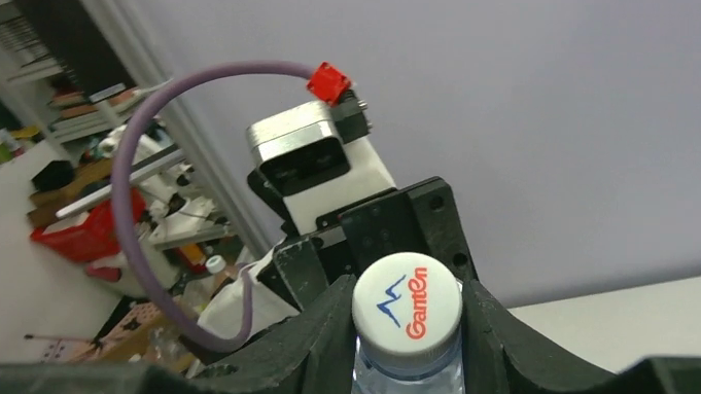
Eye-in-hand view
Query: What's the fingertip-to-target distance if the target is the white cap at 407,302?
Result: 0.023 m
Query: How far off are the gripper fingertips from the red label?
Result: 0.028 m
